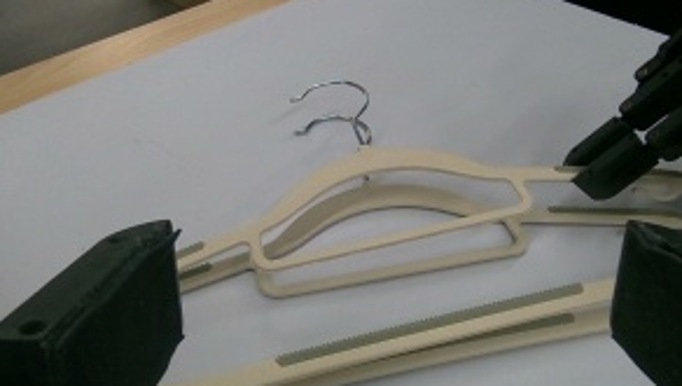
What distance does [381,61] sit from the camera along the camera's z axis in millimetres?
441

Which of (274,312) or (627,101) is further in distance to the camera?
(627,101)

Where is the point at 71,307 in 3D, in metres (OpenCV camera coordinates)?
(-0.036, 0.015, 0.067)

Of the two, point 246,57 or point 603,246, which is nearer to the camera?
point 603,246

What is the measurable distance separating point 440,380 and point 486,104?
0.779ft

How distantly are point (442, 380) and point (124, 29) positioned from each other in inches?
72.16

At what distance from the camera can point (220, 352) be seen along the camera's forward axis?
240 mm

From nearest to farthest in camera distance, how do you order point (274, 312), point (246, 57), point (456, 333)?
point (456, 333), point (274, 312), point (246, 57)

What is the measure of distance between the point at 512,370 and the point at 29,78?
45.2cm

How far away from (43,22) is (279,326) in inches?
76.43

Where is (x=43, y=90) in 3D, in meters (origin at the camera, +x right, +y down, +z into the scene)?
(-0.252, -0.087, 0.433)

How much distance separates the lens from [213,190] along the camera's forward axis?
0.320 m

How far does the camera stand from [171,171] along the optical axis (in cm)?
33.3

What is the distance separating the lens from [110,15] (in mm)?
1827

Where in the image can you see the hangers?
(398, 225)

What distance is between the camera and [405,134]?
0.367 m

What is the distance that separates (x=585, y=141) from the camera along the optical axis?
0.295 m

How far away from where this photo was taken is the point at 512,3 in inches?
20.85
